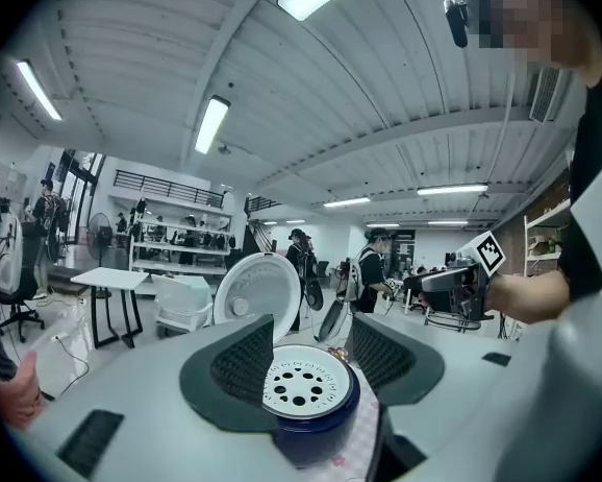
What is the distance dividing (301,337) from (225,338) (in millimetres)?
2465

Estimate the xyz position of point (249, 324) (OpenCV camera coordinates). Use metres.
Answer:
(-0.030, 0.048, 0.083)

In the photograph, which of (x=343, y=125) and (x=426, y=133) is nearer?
(x=426, y=133)

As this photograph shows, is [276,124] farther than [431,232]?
No

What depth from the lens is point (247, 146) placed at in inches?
96.67

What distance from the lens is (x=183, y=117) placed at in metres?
1.605

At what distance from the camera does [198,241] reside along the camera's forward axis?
2.940m

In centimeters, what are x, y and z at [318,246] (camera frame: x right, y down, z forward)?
(59.9, 20.4, 549.1)

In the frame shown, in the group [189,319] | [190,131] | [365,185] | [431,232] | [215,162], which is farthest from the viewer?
[431,232]

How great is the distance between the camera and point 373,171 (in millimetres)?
2768

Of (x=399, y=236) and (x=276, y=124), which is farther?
(x=399, y=236)

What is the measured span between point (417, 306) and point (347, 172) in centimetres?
385.5

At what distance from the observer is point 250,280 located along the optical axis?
14.89 inches

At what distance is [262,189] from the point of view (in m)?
3.915

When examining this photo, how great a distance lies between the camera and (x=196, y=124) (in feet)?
5.235

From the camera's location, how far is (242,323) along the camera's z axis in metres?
0.083

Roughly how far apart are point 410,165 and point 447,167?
26.84 inches

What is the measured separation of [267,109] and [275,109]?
10.6 cm

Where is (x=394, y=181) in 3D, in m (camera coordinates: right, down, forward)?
(1.992, -1.290, 2.942)

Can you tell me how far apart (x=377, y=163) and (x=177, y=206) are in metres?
3.917

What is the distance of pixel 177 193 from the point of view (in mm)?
6017

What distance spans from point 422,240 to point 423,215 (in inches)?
35.59

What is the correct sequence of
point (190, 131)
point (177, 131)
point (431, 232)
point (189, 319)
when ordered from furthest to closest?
point (431, 232) → point (177, 131) → point (190, 131) → point (189, 319)
